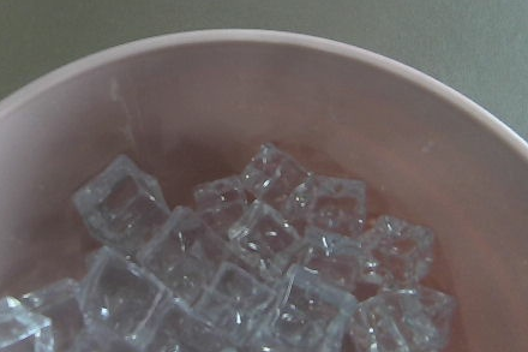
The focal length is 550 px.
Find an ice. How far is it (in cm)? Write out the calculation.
Position in the image: (120, 206)
Edges: (93, 234), (150, 177)
Size in the image = √((150 − 93)² + (234 − 177)²) = 81 px
Real size ≈ 2.8 cm
Distance from the camera = focal length × real size / size in the image = 550 × 2.8 / 81 = 19.0 cm
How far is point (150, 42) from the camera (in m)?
0.14
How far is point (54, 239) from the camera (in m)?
0.19
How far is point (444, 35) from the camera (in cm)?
24.9
